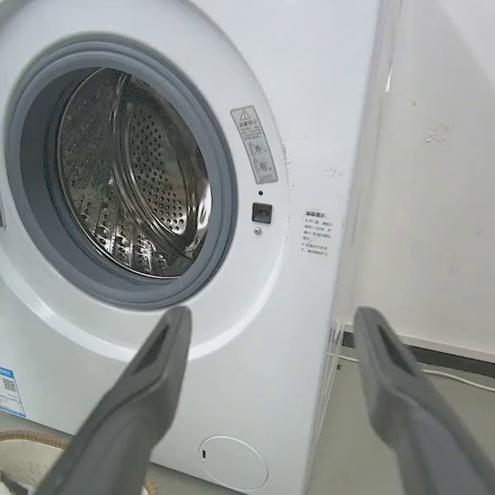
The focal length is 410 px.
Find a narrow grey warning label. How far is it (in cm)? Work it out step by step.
Location: (247, 121)
Edge pixels: (242, 108), (269, 182)
Size in the image = √((269 − 242)² + (182 − 108)²) = 79 px
True size ≈ 7.9 cm
Distance = focal length × true size / size in the image = 410 × 7.9 / 79 = 41.0 cm
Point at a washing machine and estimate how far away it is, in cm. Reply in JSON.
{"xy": [95, 154], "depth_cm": 66.5}
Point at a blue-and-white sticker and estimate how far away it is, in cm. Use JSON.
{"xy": [2, 384], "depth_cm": 72.0}
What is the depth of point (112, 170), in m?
0.72
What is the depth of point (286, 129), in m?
0.40
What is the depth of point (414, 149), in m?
0.84
